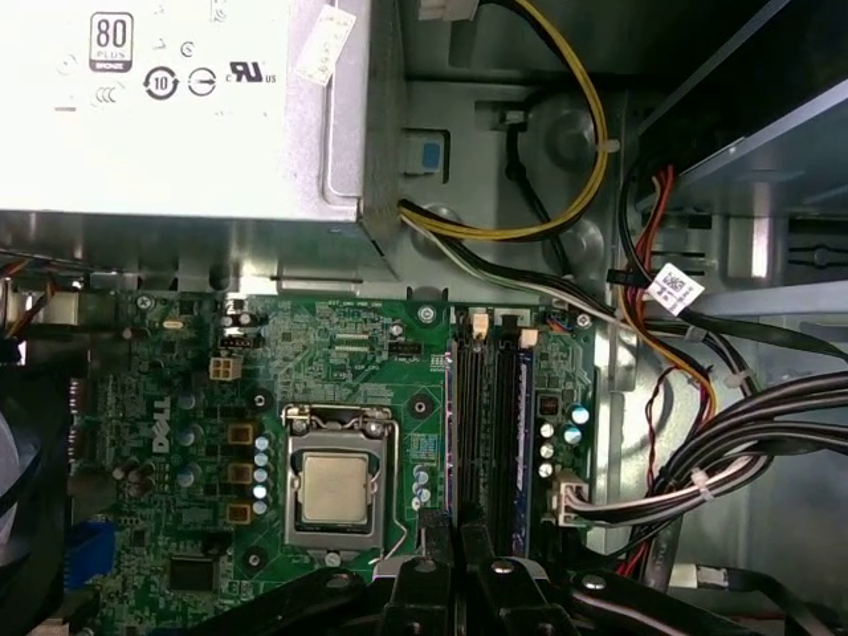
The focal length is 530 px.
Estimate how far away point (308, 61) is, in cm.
10.3
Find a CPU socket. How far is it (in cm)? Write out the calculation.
Location: (337, 490)
Endpoints: (339, 406), (339, 550)
Size in the image = 550 − 406 = 144 px
Physical size ≈ 6.6 cm
Distance = focal length × physical size ÷ size in the image = 530 × 6.6 ÷ 144 = 24.3 cm
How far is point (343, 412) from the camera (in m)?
0.243
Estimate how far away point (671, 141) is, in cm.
19.9
